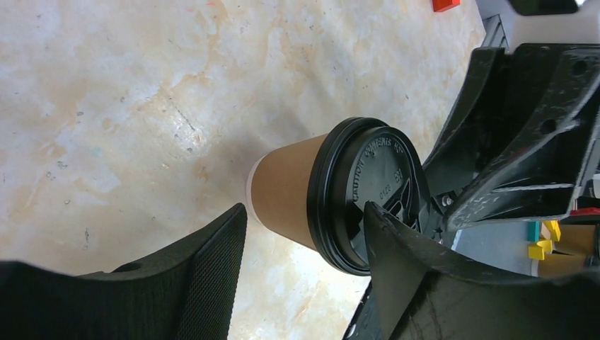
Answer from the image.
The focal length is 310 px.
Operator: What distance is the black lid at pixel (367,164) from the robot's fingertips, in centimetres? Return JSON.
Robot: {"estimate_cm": 3.9}
